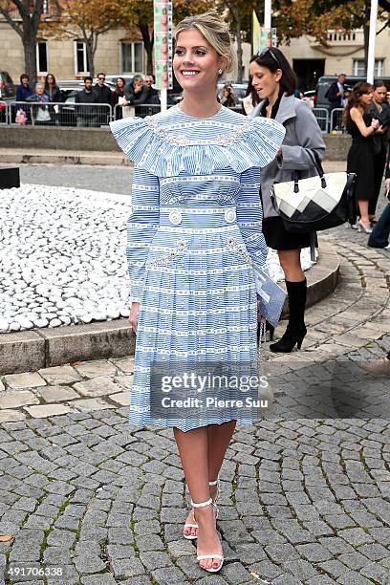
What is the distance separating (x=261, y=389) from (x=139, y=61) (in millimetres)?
49680

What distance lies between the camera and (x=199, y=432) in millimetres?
3361

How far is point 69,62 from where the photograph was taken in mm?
51000

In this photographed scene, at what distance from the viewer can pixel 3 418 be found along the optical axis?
15.7 ft

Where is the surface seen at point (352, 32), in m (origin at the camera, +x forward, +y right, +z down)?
(48.56, 8.75, -14.50)

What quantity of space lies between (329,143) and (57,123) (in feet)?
21.2

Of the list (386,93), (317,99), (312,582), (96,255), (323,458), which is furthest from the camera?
(317,99)

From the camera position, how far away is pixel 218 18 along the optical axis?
3270mm

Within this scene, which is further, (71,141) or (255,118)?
(71,141)

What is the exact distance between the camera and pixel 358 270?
873 centimetres

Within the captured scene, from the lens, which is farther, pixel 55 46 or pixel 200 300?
pixel 55 46

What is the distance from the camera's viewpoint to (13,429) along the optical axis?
15.3 feet

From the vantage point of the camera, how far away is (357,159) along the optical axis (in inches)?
441

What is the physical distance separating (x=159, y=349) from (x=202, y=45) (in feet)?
3.75

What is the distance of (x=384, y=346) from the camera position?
20.7 ft

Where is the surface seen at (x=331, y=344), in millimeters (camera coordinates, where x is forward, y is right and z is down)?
(6316, 986, 377)

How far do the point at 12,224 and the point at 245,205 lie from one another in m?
6.02

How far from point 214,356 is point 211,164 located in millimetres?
726

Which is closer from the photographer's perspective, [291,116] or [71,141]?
[291,116]

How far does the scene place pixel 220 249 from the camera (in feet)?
10.8

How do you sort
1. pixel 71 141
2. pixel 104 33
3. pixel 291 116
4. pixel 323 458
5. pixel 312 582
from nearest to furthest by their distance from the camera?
1. pixel 312 582
2. pixel 323 458
3. pixel 291 116
4. pixel 71 141
5. pixel 104 33

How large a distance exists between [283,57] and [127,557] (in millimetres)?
3371

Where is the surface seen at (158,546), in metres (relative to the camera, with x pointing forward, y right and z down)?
(3.51, -0.15, 1.02)
